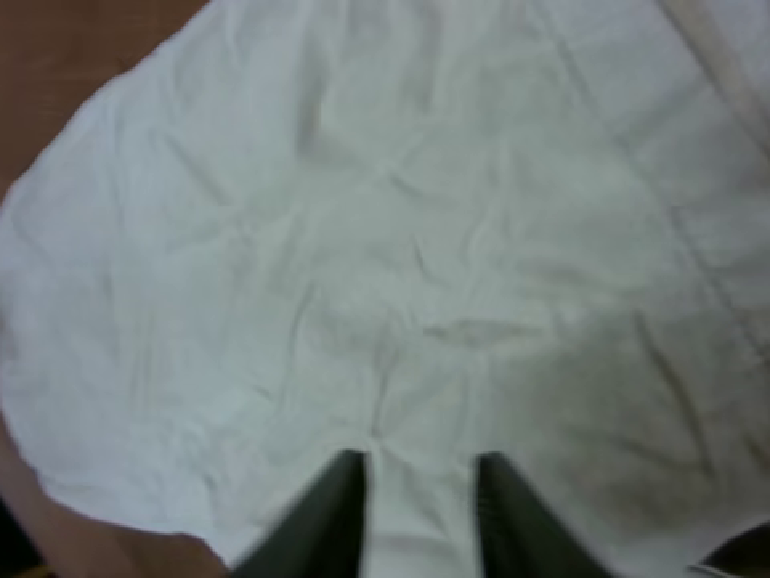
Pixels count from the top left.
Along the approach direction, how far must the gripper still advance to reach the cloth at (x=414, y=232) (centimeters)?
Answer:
13.9
